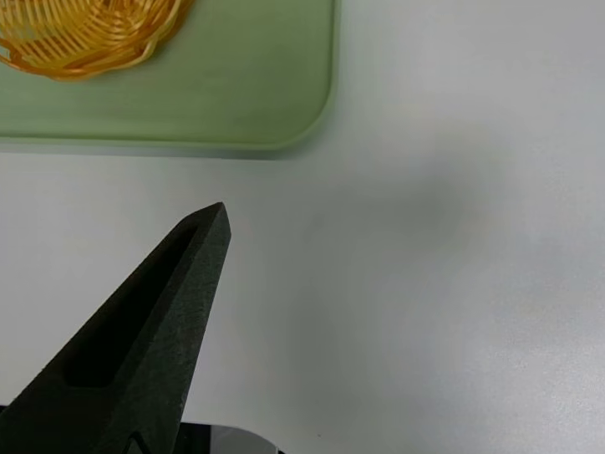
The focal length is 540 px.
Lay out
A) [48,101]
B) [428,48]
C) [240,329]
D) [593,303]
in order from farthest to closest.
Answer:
[48,101] → [240,329] → [428,48] → [593,303]

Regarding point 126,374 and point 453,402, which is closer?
point 126,374

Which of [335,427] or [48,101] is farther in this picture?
[48,101]

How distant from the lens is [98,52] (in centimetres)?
28.9

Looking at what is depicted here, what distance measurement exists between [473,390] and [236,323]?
0.127 meters

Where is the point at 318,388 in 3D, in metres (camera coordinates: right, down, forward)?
(0.009, 0.084, 0.280)

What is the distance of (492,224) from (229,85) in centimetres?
15.5

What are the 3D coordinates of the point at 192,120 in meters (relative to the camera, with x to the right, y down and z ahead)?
(-0.056, -0.056, 0.301)

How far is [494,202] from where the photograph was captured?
26.0cm

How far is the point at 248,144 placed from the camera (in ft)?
0.960

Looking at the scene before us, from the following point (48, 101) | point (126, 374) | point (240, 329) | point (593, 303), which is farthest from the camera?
point (48, 101)

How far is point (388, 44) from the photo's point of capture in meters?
0.277

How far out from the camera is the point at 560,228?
0.251 metres

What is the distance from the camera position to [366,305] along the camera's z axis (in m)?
0.275

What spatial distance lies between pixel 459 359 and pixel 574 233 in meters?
0.084

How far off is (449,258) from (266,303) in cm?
9.8

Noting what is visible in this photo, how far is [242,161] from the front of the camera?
29.5cm

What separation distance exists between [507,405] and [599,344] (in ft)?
0.178

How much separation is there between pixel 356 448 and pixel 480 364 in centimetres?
7.7

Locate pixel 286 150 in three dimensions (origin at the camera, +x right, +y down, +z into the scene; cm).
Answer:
(-0.7, -4.0, 28.9)

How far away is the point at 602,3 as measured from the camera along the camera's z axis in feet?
0.818

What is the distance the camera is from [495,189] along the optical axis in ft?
0.852

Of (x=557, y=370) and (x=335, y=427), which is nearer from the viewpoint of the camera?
(x=557, y=370)
